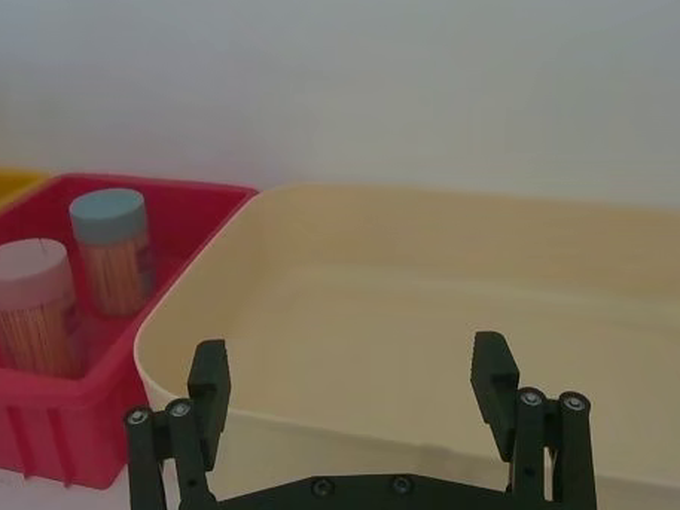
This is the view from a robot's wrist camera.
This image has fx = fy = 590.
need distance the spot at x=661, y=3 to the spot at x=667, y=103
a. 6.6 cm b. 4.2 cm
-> a. 6.6 cm
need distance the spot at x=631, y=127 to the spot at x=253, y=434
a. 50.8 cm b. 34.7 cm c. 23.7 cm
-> b. 34.7 cm
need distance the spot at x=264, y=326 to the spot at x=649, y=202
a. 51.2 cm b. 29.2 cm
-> b. 29.2 cm
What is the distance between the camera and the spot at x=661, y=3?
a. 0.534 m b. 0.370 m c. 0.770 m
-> b. 0.370 m
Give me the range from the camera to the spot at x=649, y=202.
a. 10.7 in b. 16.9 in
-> b. 16.9 in
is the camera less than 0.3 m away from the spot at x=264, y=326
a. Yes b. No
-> b. No
